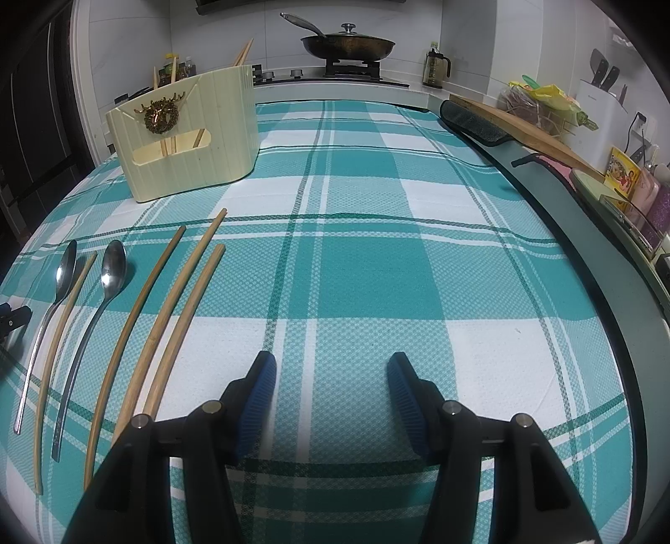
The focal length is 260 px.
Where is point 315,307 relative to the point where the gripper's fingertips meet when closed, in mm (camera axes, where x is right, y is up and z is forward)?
(-10, 26, 17)

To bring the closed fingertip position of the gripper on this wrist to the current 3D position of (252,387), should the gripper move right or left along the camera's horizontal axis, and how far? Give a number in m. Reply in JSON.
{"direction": "left", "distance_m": 0.031}

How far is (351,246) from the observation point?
0.589 feet

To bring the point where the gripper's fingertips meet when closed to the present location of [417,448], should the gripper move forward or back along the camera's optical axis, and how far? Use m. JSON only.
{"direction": "back", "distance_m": 0.058}

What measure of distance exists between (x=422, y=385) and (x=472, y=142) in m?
0.478

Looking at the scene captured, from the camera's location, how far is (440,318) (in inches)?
5.54

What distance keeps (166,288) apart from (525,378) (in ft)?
0.783

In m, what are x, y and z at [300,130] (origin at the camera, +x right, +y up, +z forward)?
(-0.050, 0.261, 0.363)

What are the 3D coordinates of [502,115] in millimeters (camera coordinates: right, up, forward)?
(315, 319, 308)

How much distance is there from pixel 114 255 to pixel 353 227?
0.193 meters

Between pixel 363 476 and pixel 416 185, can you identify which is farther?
pixel 416 185

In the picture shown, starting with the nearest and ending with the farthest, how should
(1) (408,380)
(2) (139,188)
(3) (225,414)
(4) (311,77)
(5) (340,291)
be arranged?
1. (3) (225,414)
2. (1) (408,380)
3. (5) (340,291)
4. (2) (139,188)
5. (4) (311,77)

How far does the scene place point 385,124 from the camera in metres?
0.400

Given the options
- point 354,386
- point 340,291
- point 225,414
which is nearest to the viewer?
point 225,414

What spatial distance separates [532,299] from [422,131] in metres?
0.389

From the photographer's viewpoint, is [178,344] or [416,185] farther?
[416,185]

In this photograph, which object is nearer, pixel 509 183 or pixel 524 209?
pixel 524 209

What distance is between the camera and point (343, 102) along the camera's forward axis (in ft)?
1.691

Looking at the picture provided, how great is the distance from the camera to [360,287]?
155 mm

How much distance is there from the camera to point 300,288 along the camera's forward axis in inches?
6.09

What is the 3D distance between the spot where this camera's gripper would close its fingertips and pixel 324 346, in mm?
8

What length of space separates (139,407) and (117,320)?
7.2 cm

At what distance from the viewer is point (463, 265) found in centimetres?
16.8

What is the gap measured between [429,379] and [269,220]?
164 millimetres

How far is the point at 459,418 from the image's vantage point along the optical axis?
68mm

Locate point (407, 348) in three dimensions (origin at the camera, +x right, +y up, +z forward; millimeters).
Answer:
(41, -31, 129)

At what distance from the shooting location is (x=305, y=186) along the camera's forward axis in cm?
23.5
